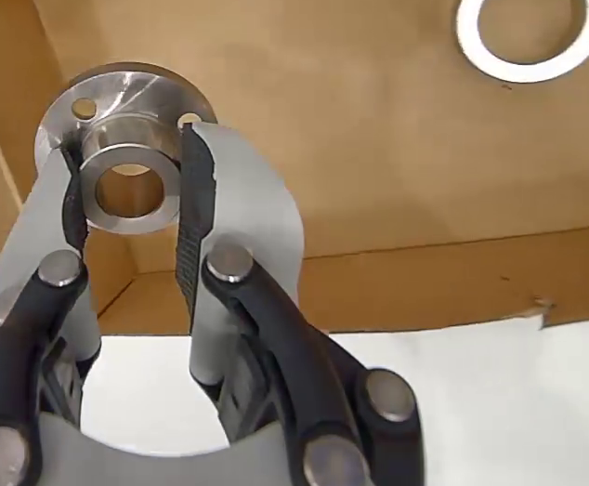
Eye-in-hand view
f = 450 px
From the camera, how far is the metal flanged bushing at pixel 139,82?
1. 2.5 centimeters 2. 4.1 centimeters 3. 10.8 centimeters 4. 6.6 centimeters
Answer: 3
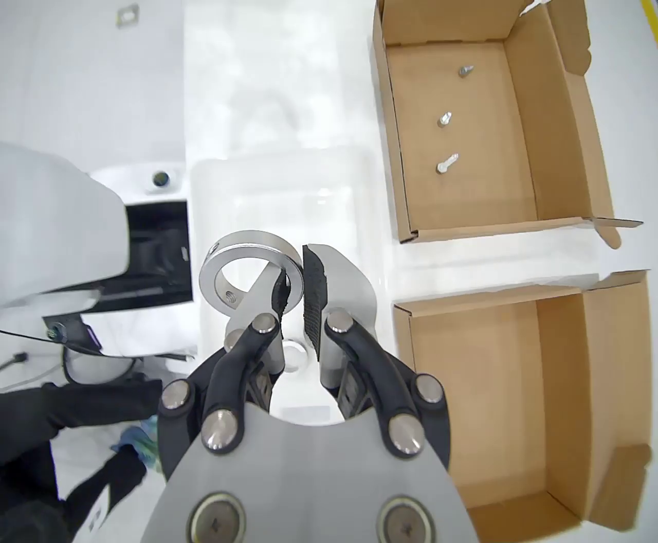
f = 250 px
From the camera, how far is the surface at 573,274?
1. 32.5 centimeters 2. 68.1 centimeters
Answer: 1
